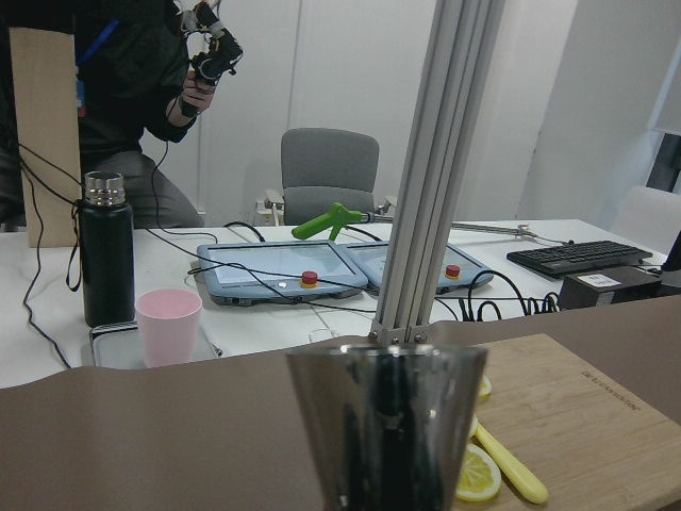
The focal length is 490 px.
**Question:** How far is the point at (x=518, y=235) from where the picture was taken?
**Answer:** 145.0cm

**Question:** How far is the point at (x=155, y=449) from where the picture was taken?
**Answer:** 40.3cm

**Question:** How far is the point at (x=410, y=332) from where the picture was taken?
**Answer:** 59.3cm

**Question:** How far is the point at (x=253, y=32) from where the picture was taken?
**Answer:** 221.9cm

**Question:** How far is the point at (x=176, y=316) from where the picture was taken?
**Answer:** 60.0cm

**Question:** How far is the point at (x=262, y=320) from where the picture was taken?
**Answer:** 81.5cm

**Question:** Estimate depth: the point at (x=600, y=68).
**Answer:** 226.1cm

**Question:** Please give distance of the point at (x=262, y=320) from the point at (x=518, y=235).
**Answer:** 92.4cm

